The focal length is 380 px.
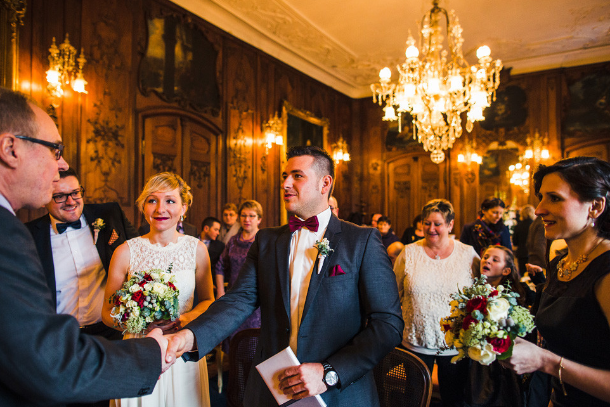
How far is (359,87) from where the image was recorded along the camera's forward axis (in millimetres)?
12039

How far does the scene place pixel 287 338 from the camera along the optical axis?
180cm

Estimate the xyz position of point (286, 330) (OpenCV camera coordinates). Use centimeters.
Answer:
(-9, 61, 181)

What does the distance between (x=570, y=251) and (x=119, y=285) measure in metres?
2.54

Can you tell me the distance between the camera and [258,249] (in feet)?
6.93

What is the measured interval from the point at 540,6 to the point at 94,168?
334 inches

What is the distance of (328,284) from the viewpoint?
1817 millimetres

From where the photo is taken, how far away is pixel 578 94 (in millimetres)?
9357

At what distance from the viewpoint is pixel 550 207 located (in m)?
1.77

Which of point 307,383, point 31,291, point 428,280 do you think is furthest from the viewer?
point 428,280

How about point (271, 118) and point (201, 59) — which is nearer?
point (201, 59)

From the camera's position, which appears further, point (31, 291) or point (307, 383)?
point (307, 383)

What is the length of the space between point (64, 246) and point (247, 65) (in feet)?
20.6

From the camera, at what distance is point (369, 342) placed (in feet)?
5.44

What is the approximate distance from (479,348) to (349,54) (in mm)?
9207

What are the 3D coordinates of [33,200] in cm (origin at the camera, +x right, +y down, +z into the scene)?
(-86, -1, 122)

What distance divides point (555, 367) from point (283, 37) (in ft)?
27.8

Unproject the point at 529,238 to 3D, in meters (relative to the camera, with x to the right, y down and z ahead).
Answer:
(3.48, 0.54, 5.83)

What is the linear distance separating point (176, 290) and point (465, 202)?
9.79 m

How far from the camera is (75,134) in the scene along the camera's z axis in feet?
16.9

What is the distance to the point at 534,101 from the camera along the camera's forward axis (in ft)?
32.2

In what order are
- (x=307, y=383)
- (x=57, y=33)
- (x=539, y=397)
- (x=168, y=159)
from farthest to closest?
1. (x=168, y=159)
2. (x=57, y=33)
3. (x=539, y=397)
4. (x=307, y=383)

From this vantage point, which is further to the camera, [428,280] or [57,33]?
[57,33]
